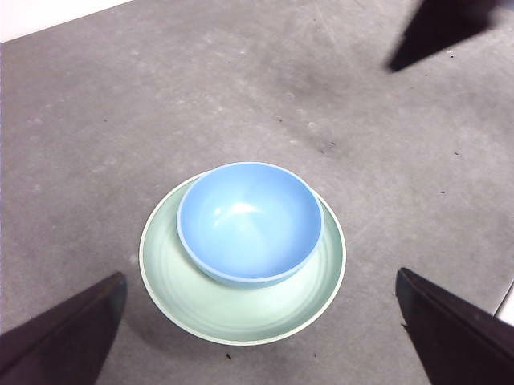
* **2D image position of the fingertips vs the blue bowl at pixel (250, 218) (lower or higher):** Lower
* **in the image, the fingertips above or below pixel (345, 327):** Above
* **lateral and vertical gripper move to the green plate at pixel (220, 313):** Left by 3.9 cm, then down by 14.2 cm
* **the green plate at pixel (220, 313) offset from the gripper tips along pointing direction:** 16.0 cm
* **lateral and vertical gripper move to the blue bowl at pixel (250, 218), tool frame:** Left by 1.4 cm, then down by 9.5 cm
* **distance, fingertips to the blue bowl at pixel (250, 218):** 27.6 cm
